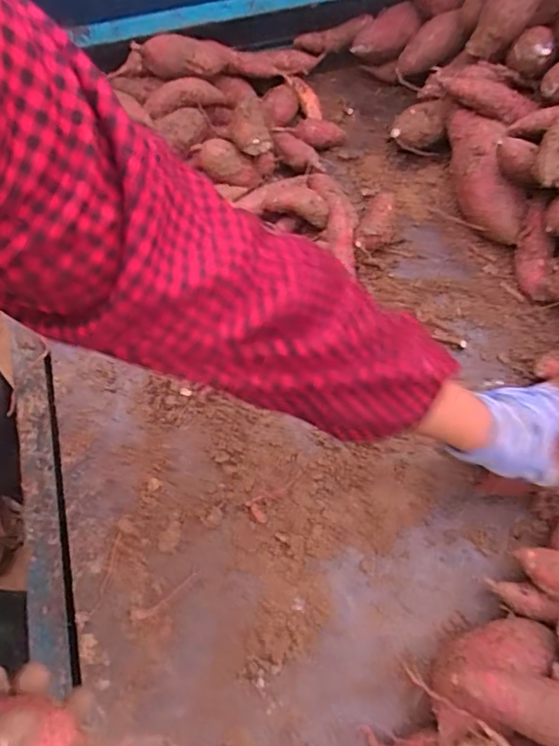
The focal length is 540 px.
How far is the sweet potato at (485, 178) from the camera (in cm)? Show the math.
Endpoints: (462, 107), (505, 244)
Real size ~ 17.2 cm
Size in the image = sqrt((505 - 462)**2 + (244 - 107)**2) = 144 px
Depth = focal length * real size / size in the image = 540 * 17.2 / 144 = 64.5 cm
